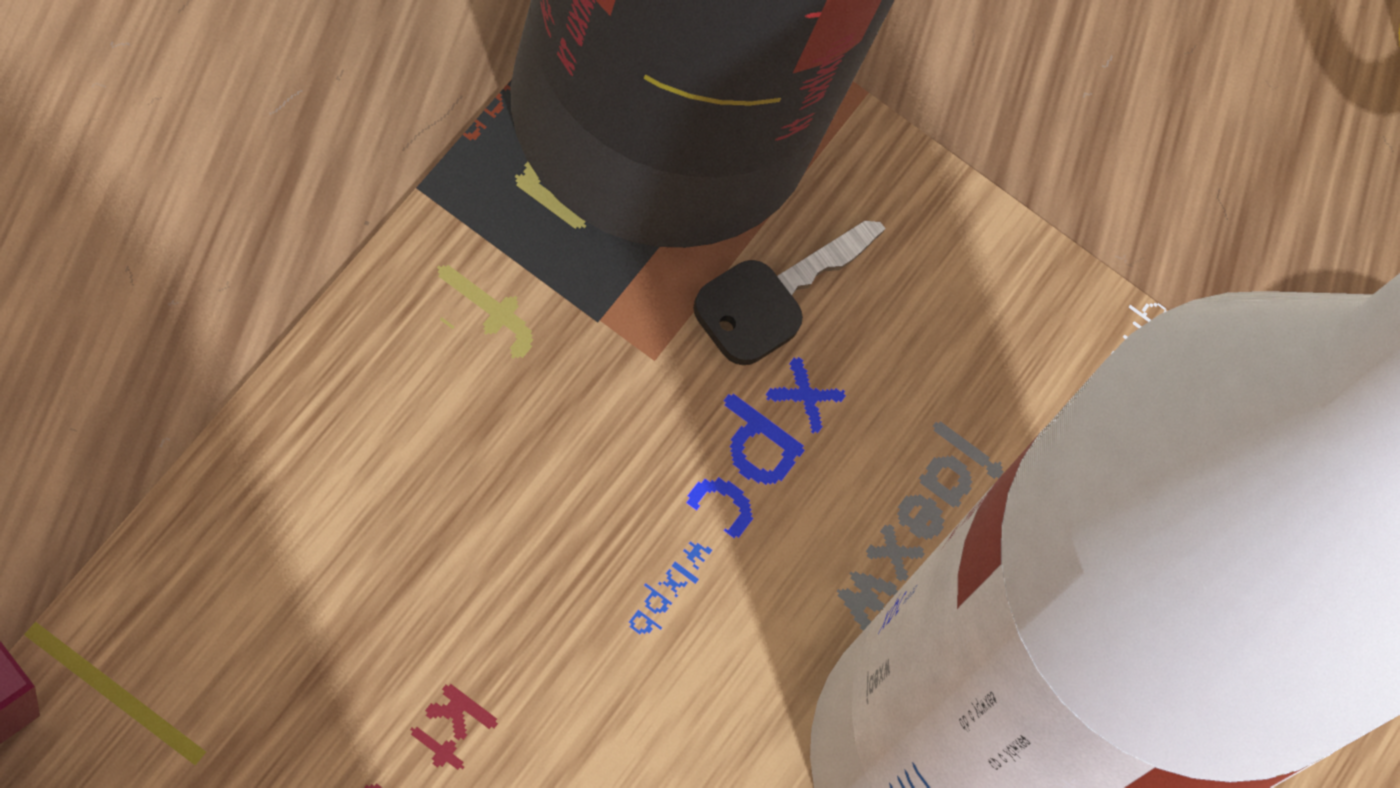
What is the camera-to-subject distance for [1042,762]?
0.483 meters

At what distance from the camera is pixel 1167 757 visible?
0.453 m

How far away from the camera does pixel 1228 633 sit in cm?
41.5

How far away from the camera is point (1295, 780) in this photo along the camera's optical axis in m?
0.624

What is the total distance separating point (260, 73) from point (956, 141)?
0.563 feet

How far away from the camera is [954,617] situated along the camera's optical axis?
494 mm

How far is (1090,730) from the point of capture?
459mm

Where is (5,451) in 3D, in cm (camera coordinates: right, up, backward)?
(-15.4, -1.3, -59.7)

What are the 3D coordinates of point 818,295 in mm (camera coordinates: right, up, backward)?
(28, 24, -645)

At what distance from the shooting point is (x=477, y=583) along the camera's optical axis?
604 mm

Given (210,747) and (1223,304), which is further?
(210,747)

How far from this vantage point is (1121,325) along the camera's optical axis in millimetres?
658

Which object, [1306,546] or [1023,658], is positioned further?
[1023,658]

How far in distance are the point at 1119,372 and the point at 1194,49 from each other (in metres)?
0.276

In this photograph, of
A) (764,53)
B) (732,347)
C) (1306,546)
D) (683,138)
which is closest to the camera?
(1306,546)

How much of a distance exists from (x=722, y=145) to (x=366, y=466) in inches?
4.29

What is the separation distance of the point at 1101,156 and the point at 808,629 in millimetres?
150

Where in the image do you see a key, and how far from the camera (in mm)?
(769, 297), 639 mm
